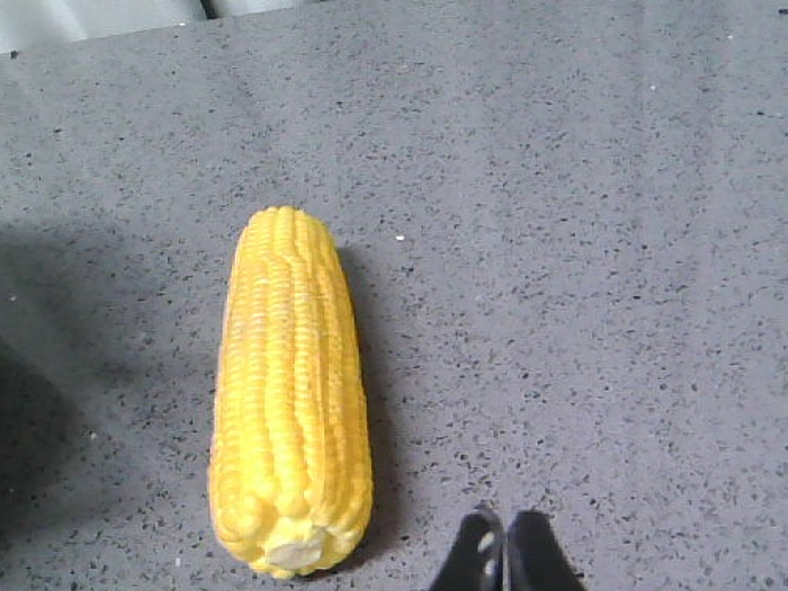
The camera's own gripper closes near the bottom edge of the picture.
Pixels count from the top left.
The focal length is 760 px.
Prompt: Determine how far the end effector tips are from the corn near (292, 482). I need it in cm. Number only.
Response: 12.6

